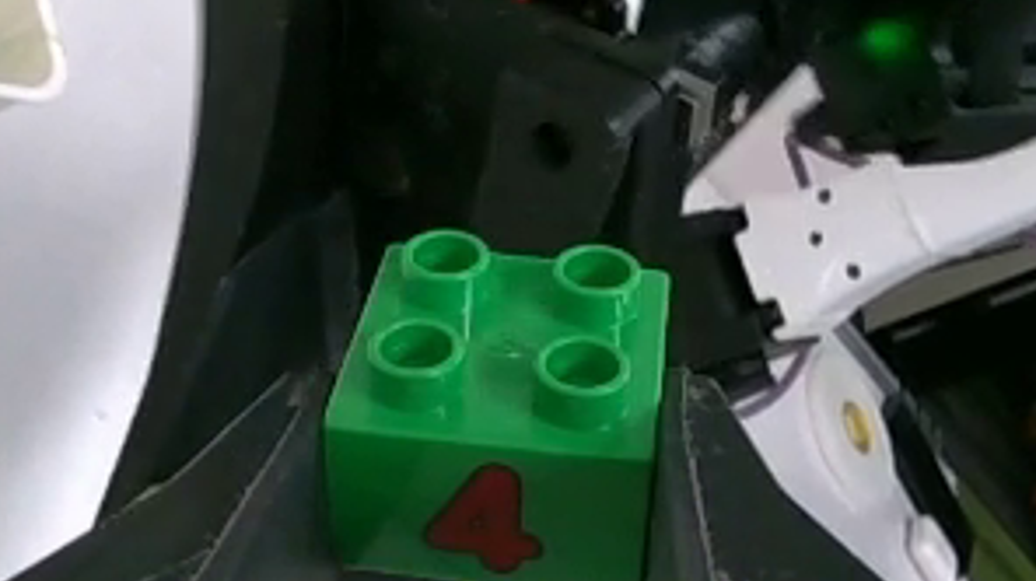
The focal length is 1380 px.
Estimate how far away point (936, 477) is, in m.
1.144
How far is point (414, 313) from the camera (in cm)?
14.1
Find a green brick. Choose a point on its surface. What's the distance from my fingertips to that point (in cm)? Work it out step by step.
Where the fingertips would meet: pixel (454, 414), depth ≈ 14.9 cm
Green brick: pixel (491, 421), depth ≈ 12.7 cm
Forward = object depth − fingertip depth = 12.7 − 14.9 = -2.2 cm
Right of the fingertips ≈ 0.4 cm
Down from the fingertips ≈ -0.2 cm
Total distance = √(forward² + right² + down²) = √((-2.2)² + 0.4² + (-0.2)²) = 2.2 cm
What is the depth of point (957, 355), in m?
4.106
